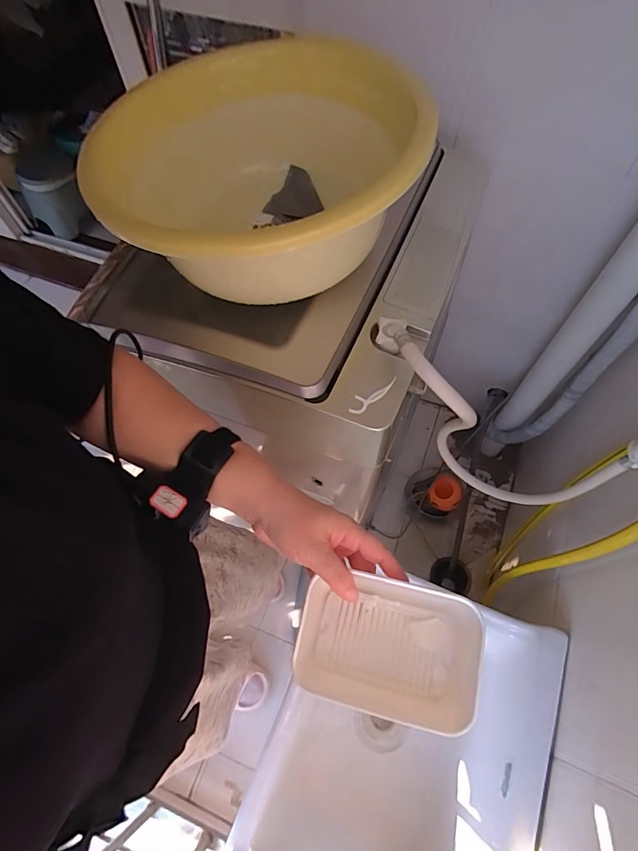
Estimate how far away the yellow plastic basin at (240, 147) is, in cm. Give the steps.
Opposite edges: (77, 160), (430, 160)
Real size ≈ 42.5 cm
Size in pixels = 430 − 77 = 353 px
Focal length ≈ 440 px
Distance from the camera = focal length × real size ÷ size in pixels = 440 × 42.5 ÷ 353 = 53.0 cm
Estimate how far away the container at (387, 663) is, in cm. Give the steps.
Opposite edges: (298, 628), (479, 674)
Real size ≈ 15.2 cm
Size in pixels = √((479 − 298)² + (674 − 628)²) = 187 px
Distance from the camera = focal length × real size ÷ size in pixels = 440 × 15.2 ÷ 187 = 35.8 cm
